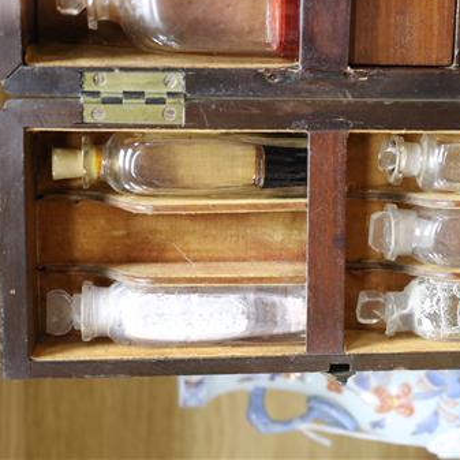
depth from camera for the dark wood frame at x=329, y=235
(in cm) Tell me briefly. It's roughly 64.1 centimetres from the lens.
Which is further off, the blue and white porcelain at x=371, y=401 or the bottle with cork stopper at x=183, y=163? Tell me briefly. The blue and white porcelain is more distant.
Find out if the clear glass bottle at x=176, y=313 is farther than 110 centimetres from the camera nope
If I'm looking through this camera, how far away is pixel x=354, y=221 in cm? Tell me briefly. Approximately 68.2 centimetres.
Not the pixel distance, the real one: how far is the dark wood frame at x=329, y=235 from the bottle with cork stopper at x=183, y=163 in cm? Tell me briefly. ~6.7 centimetres
